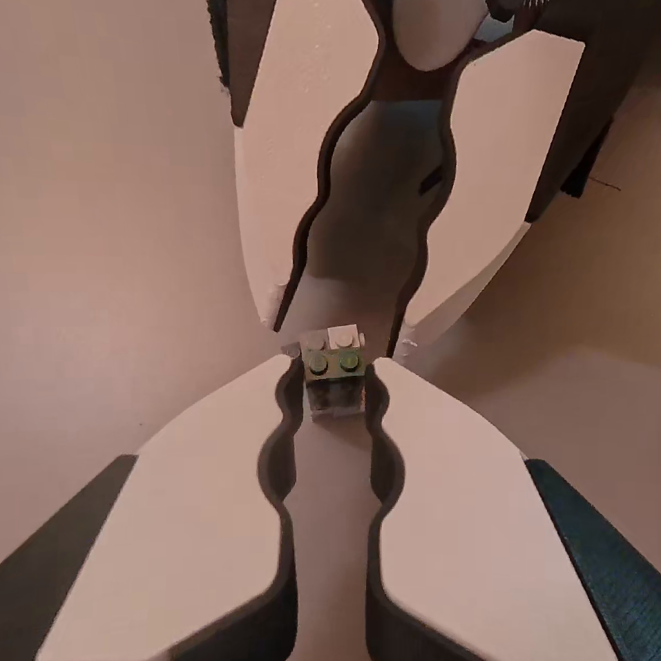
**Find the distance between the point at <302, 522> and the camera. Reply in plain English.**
The estimated depth of the point at <302, 522> from the camera is 188 mm.

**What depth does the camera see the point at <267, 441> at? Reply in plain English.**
From the lens, the point at <267, 441> is about 96 mm away.

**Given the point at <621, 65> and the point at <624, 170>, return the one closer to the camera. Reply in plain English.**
For the point at <621, 65> versus the point at <624, 170>, closer to the camera is the point at <621, 65>.

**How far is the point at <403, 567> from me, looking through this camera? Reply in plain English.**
Judging by eye, the point at <403, 567> is 71 mm from the camera.

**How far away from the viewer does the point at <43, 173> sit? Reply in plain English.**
The distance from the camera to the point at <43, 173> is 230 mm.

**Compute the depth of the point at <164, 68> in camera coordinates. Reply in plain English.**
The camera is separated from the point at <164, 68> by 246 mm.

